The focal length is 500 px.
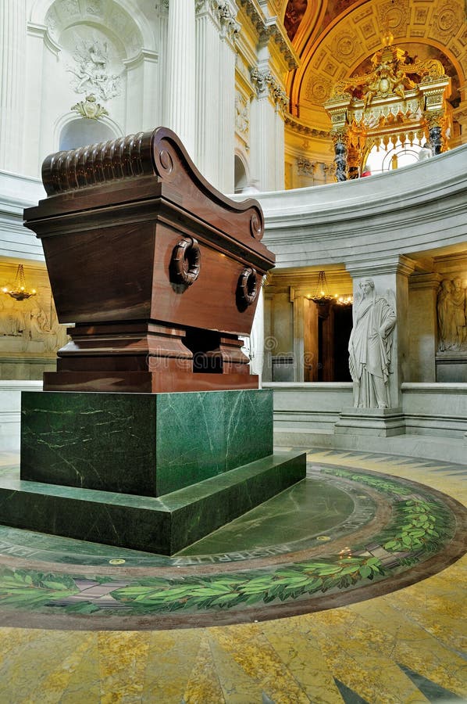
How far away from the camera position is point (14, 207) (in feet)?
27.1

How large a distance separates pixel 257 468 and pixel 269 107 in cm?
1675

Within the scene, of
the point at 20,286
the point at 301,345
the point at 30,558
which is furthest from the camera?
the point at 301,345

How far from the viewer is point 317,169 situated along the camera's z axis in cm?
2156

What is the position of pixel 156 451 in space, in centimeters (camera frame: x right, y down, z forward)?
(-39, 51, 257)

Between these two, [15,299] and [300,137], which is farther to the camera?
[300,137]

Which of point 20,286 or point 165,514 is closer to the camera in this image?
point 165,514

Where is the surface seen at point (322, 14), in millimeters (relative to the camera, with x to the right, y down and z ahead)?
(3588, -13522, 20234)

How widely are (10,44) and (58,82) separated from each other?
68.5 inches

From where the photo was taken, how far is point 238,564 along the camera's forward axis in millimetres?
2303

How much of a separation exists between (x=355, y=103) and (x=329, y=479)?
14.1m

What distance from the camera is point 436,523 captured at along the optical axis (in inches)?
123

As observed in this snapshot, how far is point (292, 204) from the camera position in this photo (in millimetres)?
9859

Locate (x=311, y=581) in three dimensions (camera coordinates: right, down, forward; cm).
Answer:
(33, 97, 213)

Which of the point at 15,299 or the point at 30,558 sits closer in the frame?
the point at 30,558

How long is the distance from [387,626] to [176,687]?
786 mm

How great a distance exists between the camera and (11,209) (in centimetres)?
822

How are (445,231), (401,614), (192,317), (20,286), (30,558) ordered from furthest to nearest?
(20,286), (445,231), (192,317), (30,558), (401,614)

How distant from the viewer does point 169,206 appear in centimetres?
271

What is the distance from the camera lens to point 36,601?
1.92 metres

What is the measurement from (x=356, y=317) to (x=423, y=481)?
4.17m

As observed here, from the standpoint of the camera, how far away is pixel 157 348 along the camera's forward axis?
285cm

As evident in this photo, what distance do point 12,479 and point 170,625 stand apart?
1728mm
